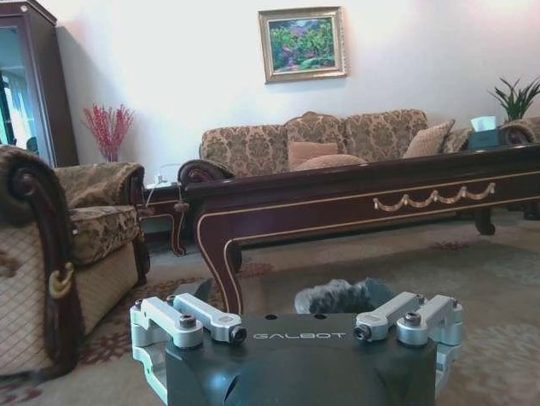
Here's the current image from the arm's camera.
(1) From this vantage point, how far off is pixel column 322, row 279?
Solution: 156.7 centimeters.
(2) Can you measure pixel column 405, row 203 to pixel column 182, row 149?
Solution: 245.4 centimeters.
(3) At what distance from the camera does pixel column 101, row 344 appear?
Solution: 116.6 centimeters.
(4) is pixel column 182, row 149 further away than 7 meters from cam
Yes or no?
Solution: No.
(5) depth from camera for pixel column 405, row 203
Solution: 117.9 centimeters.
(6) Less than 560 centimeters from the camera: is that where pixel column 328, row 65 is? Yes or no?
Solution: Yes.
